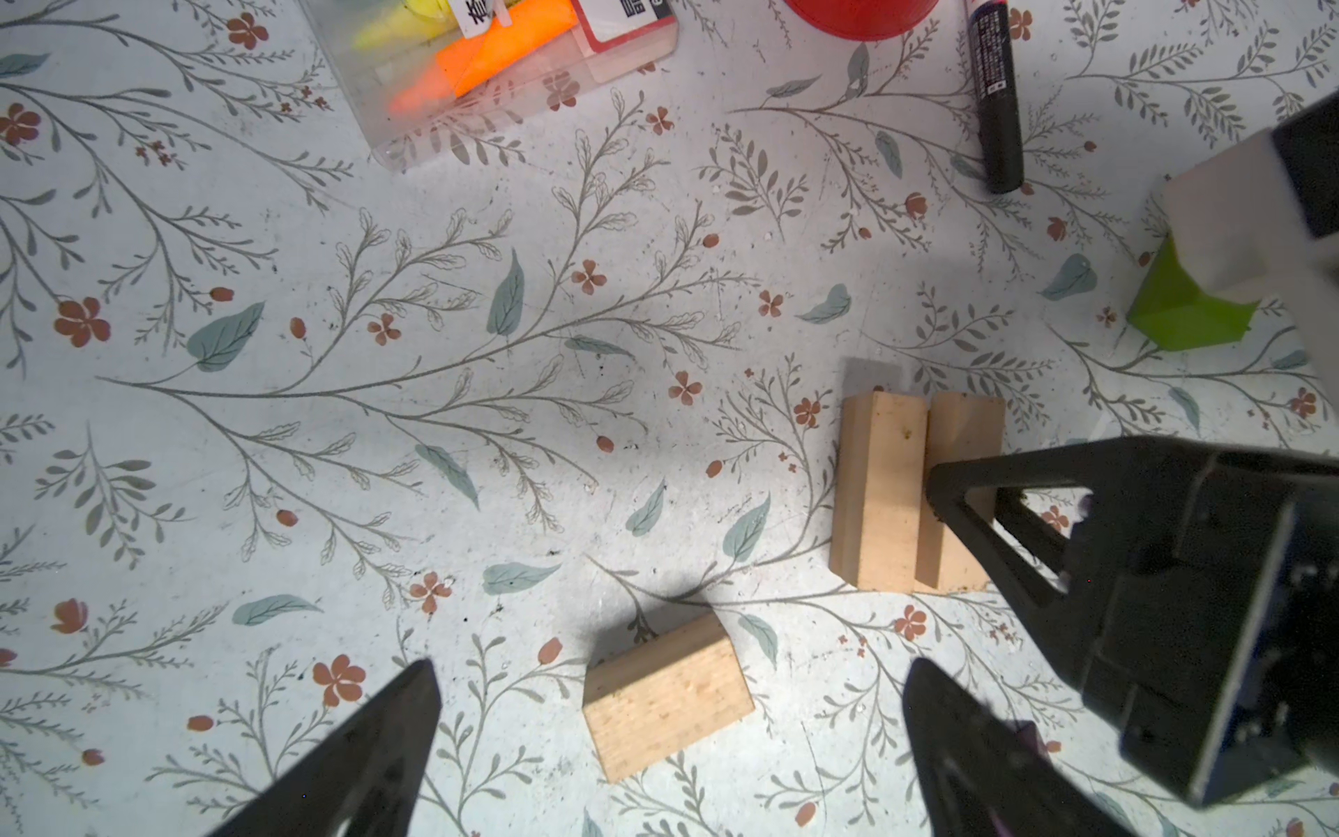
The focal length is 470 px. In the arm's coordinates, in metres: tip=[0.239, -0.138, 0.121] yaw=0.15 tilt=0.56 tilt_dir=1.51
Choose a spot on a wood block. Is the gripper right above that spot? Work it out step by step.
Wood block: at (667, 692)
Going straight down, the gripper lands at: (633, 565)
Offset right in the picture ≈ 0.011 m
Offset up in the picture ≈ -0.039 m
Picture right, in the arm's axes = (cos(yaw), sin(yaw)) = (cos(0.15), sin(0.15)) = (0.989, 0.149)
Picture up, in the arm's axes = (-sin(yaw), cos(yaw)) = (-0.149, 0.989)
Move = offset right * picture right + offset up * picture up = 0.011 * (0.989, 0.149) + (-0.039) * (-0.149, 0.989) = (0.017, -0.037) m
Goal = tip + move = (0.239, -0.138) + (0.017, -0.037) = (0.256, -0.175) m
Distance to move = sqrt(0.017^2 + (-0.037)^2) = 0.041 m
Lined up (within 0.02 m)? 0.041 >= 0.02, so no
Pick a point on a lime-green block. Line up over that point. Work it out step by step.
Lime-green block: at (1183, 318)
Going straight down, the gripper lands at: (633, 565)
Offset right in the picture ≈ 0.259 m
Offset up in the picture ≈ 0.103 m
Picture right, in the arm's axes = (cos(yaw), sin(yaw)) = (cos(0.15), sin(0.15)) = (0.989, 0.149)
Picture up, in the arm's axes = (-sin(yaw), cos(yaw)) = (-0.149, 0.989)
Move = offset right * picture right + offset up * picture up = 0.259 * (0.989, 0.149) + 0.103 * (-0.149, 0.989) = (0.241, 0.140) m
Goal = tip + move = (0.239, -0.138) + (0.241, 0.140) = (0.480, 0.002) m
Distance to move = sqrt(0.241^2 + 0.140^2) = 0.279 m
Lined up already (within 0.02 m)? 0.279 >= 0.02, so no
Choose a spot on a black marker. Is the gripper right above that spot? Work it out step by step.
Black marker: at (992, 50)
Going straight down, the gripper lands at: (633, 565)
Offset right in the picture ≈ 0.171 m
Offset up in the picture ≈ 0.224 m
Picture right, in the arm's axes = (cos(yaw), sin(yaw)) = (cos(0.15), sin(0.15)) = (0.989, 0.149)
Picture up, in the arm's axes = (-sin(yaw), cos(yaw)) = (-0.149, 0.989)
Move = offset right * picture right + offset up * picture up = 0.171 * (0.989, 0.149) + 0.224 * (-0.149, 0.989) = (0.136, 0.247) m
Goal = tip + move = (0.239, -0.138) + (0.136, 0.247) = (0.375, 0.109) m
Distance to move = sqrt(0.136^2 + 0.247^2) = 0.282 m
Lined up (within 0.02 m)? 0.282 >= 0.02, so no
